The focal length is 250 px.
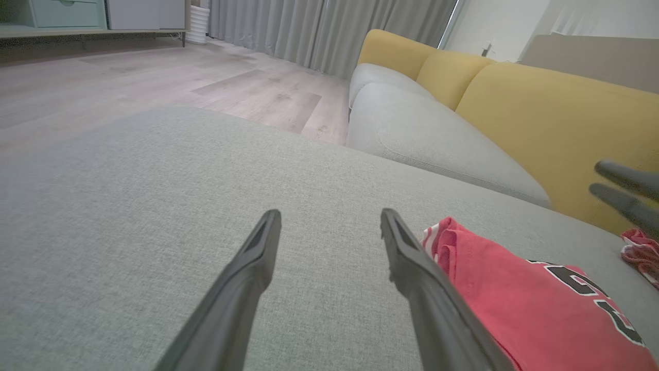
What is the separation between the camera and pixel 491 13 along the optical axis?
206.6cm

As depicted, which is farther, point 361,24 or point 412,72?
point 361,24

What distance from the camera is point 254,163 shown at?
318mm

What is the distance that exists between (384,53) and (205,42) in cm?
206.7

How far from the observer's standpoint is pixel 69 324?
0.460ft

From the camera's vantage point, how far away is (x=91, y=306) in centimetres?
15.1

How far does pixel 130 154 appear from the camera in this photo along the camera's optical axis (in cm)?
28.0

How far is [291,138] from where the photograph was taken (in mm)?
428

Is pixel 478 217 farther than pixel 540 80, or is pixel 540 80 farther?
pixel 540 80

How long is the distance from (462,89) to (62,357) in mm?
1899

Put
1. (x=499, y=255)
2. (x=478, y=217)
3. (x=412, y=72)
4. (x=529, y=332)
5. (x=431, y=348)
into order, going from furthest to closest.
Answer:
(x=412, y=72)
(x=478, y=217)
(x=499, y=255)
(x=529, y=332)
(x=431, y=348)

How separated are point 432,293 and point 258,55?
3.666 m

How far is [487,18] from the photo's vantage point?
2.128 m

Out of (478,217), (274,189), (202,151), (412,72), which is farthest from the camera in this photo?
(412,72)

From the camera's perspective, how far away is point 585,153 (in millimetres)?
678

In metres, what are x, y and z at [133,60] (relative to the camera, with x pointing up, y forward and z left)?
(0.964, 1.710, 1.383)

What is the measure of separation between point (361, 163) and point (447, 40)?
341.0cm

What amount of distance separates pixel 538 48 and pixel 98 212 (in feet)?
6.758

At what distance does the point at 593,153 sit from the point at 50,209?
1.067 m

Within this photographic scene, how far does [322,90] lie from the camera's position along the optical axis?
2469 mm

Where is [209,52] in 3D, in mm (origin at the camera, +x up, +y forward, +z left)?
(1498, 2563, 1248)

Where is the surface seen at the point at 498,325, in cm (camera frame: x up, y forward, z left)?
(-9.8, 18.5, -12.8)

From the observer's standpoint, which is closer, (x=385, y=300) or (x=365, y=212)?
(x=385, y=300)
